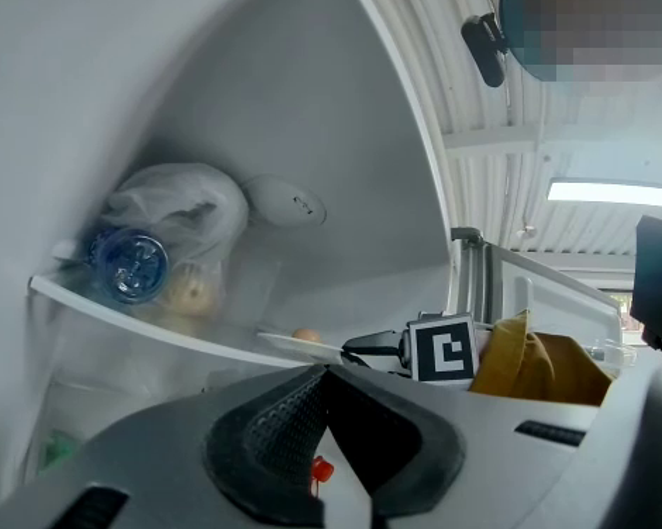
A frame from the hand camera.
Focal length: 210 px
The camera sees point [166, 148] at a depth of 0.22 metres.
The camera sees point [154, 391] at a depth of 0.31 metres.
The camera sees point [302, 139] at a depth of 0.19 metres.
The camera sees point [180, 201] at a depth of 0.19 metres.
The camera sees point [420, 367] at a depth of 0.15 metres.
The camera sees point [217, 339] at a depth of 0.42 metres.
